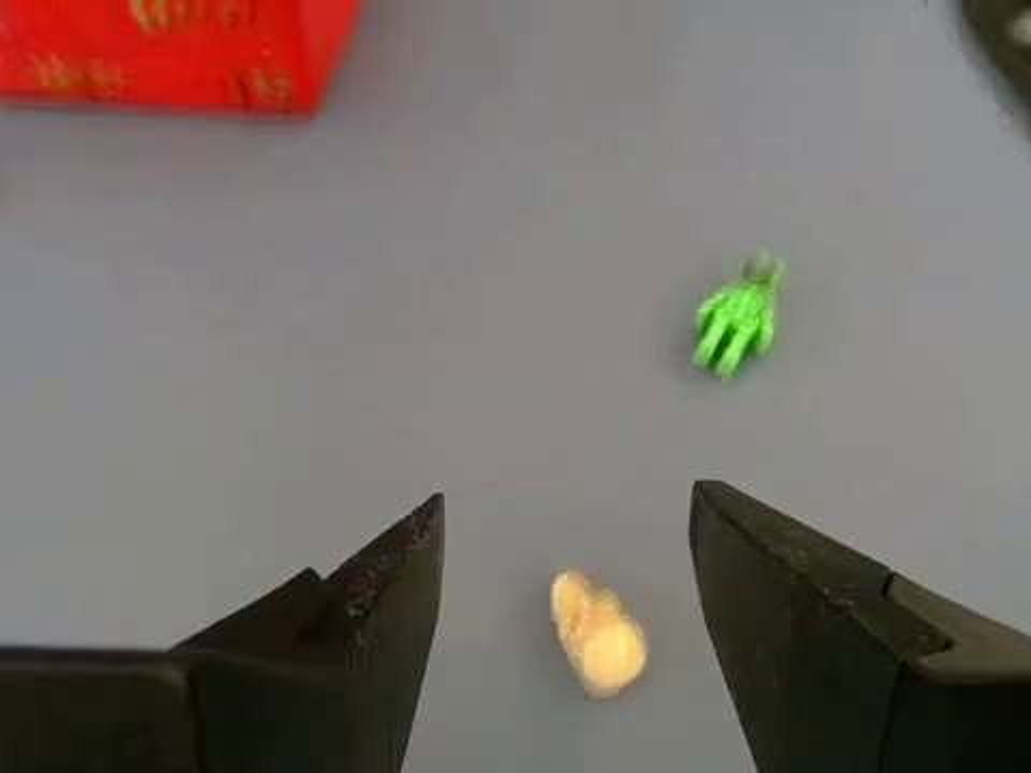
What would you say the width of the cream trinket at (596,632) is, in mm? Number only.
15
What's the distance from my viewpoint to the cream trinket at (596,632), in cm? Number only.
13.6
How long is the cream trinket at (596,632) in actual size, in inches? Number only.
1.0
